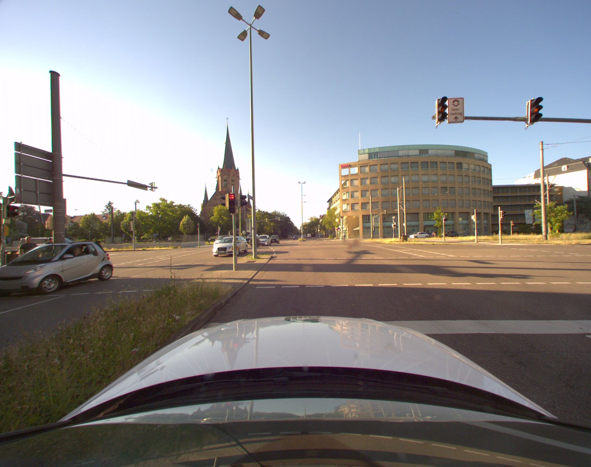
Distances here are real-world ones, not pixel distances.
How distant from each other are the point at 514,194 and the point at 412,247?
86059 mm

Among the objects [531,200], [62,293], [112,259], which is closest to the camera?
[62,293]

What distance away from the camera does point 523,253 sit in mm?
13550

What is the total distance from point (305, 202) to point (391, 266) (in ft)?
71.9

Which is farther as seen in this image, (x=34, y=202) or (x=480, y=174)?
(x=480, y=174)

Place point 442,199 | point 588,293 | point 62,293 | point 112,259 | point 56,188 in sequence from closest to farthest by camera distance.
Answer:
1. point 588,293
2. point 62,293
3. point 112,259
4. point 56,188
5. point 442,199

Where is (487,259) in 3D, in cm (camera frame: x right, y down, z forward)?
(961, 135, 1131)

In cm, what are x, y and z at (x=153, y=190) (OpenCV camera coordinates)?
(-1406, -394, 2125)

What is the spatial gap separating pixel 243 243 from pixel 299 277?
37.5 ft

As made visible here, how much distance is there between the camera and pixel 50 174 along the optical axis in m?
13.3

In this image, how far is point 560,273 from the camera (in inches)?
299

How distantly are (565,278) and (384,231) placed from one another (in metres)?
58.3

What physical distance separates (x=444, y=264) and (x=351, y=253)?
240 inches

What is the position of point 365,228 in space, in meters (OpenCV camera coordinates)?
(19.12, -1.03, 63.98)

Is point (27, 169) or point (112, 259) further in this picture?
point (27, 169)

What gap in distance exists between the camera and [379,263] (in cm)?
1045

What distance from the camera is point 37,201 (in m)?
12.7

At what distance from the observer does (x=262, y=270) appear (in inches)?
364

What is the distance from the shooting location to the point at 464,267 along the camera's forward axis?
29.6 feet

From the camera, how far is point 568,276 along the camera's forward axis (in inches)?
281

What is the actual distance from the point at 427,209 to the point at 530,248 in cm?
4851

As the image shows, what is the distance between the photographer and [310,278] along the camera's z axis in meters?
7.35

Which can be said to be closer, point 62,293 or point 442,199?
point 62,293
